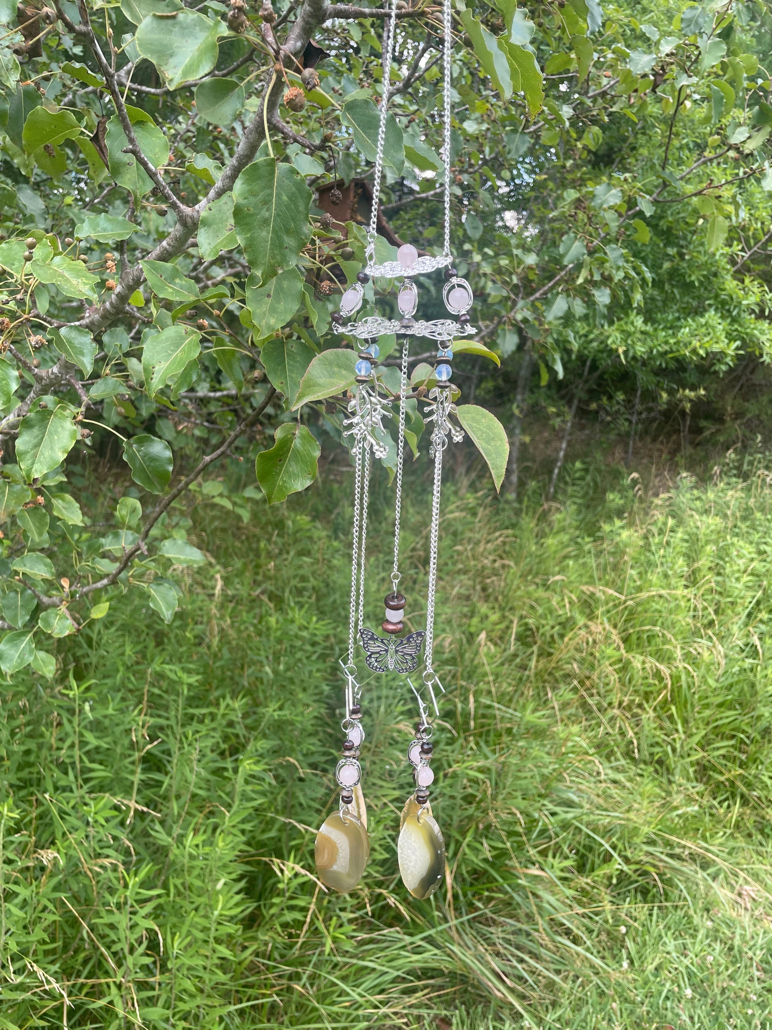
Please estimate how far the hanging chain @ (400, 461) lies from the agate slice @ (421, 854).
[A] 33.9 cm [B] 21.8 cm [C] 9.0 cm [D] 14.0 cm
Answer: B
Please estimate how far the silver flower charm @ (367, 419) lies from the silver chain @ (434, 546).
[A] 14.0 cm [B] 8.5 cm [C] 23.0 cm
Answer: B
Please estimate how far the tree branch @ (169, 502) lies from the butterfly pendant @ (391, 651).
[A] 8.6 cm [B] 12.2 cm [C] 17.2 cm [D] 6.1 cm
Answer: C
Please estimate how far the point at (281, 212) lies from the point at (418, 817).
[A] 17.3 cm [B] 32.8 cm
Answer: B
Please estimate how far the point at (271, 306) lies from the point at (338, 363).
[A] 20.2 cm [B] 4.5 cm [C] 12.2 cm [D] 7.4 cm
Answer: B
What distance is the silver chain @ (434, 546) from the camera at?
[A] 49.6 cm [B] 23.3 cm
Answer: A
